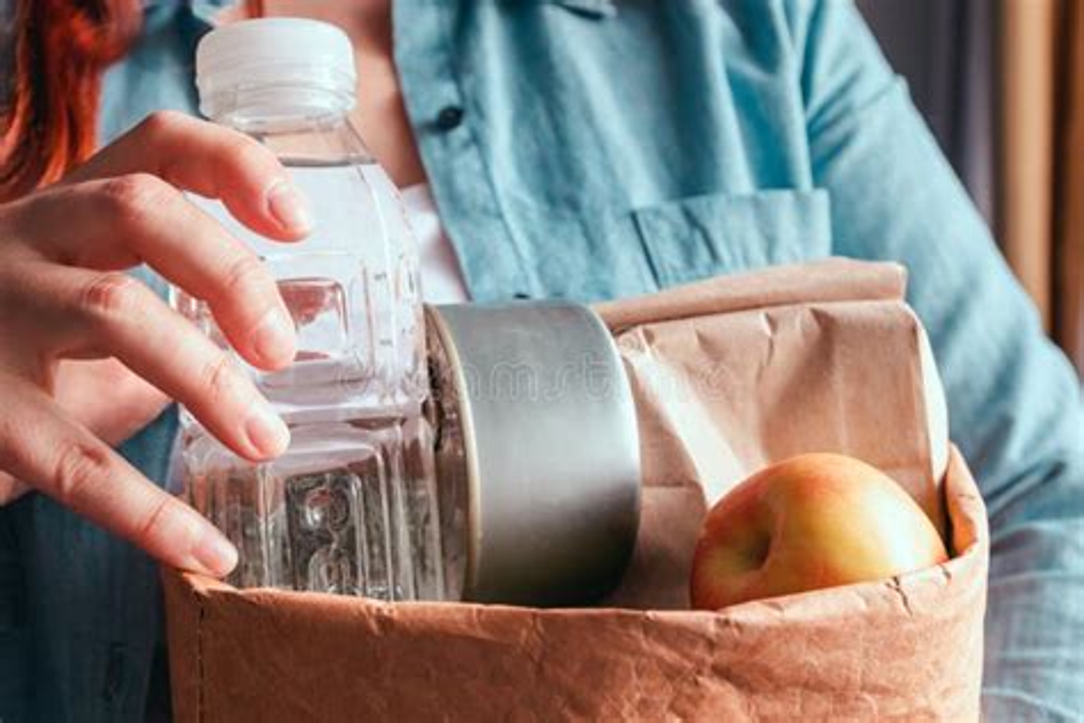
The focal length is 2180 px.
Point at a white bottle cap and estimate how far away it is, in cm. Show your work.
Pixel: (275, 67)
Edges: (197, 69), (353, 65)
Apparent size = sqrt((353 - 197)**2 + (69 - 65)**2) = 156 px
Physical size ~ 3.9 cm
Distance from the camera = focal length * physical size / apparent size = 2180 * 3.9 / 156 = 54.5 cm
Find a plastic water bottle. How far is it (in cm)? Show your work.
Pixel: (339, 339)
Edges: (289, 19), (353, 591)
Apparent size = sqrt((353 - 289)**2 + (591 - 19)**2) = 576 px
Physical size ~ 15.7 cm
Distance from the camera = focal length * physical size / apparent size = 2180 * 15.7 / 576 = 59.4 cm
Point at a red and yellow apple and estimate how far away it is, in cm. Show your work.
Pixel: (810, 531)
Edges: (694, 557), (925, 513)
Apparent size = sqrt((925 - 694)**2 + (557 - 513)**2) = 235 px
Physical size ~ 5.7 cm
Distance from the camera = focal length * physical size / apparent size = 2180 * 5.7 / 235 = 52.9 cm
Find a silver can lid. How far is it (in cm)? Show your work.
Pixel: (536, 449)
Edges: (508, 303), (563, 602)
Apparent size = sqrt((563 - 508)**2 + (602 - 303)**2) = 304 px
Physical size ~ 7.8 cm
Distance from the camera = focal length * physical size / apparent size = 2180 * 7.8 / 304 = 55.9 cm
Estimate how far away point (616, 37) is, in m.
0.762
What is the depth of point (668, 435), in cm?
58.6
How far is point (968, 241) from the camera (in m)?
0.756
